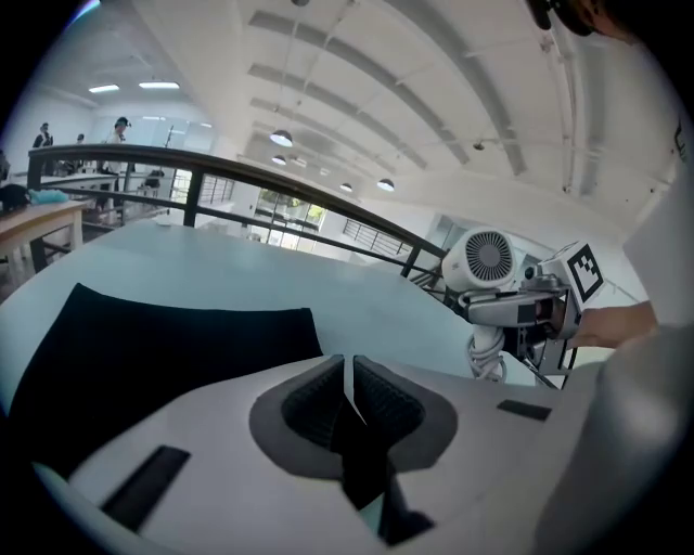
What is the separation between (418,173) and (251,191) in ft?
22.03

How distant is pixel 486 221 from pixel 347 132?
189.89 inches

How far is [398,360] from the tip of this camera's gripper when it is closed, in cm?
19.3

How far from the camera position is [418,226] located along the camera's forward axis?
4972 mm

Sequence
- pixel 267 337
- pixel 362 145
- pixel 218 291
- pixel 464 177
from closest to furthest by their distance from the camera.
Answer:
pixel 267 337, pixel 218 291, pixel 464 177, pixel 362 145

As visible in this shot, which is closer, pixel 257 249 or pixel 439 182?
pixel 257 249

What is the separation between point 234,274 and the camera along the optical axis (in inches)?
11.91

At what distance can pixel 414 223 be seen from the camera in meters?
5.06

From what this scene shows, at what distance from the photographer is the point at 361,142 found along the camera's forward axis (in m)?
4.57

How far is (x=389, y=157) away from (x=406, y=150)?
739 mm

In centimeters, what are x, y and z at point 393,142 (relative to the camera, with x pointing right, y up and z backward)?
(125.8, 387.9, -395.3)

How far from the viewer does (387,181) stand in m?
4.36

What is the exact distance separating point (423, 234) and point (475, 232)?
528.6 centimetres

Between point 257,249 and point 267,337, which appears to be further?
point 257,249

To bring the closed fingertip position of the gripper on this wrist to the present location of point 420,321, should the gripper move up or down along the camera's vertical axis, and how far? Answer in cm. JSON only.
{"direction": "down", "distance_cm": 8.3}

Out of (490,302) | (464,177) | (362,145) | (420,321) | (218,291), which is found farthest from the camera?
(362,145)

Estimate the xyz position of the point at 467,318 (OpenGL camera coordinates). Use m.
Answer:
(0.131, -0.048, -0.157)

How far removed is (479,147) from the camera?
181.6cm

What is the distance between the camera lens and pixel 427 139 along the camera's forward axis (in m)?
3.32

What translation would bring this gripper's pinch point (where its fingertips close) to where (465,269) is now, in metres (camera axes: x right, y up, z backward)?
(0.120, 0.059, -0.050)

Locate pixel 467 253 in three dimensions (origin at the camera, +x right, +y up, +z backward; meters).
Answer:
(0.131, 0.024, -0.160)

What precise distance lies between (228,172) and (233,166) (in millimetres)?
36

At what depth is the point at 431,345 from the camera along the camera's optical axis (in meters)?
0.34

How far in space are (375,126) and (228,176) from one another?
4.85m

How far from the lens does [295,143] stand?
4.88m

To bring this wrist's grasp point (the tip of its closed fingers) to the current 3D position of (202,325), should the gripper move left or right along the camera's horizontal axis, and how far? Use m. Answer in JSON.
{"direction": "left", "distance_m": 0.181}

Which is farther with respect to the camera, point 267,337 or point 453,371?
point 453,371
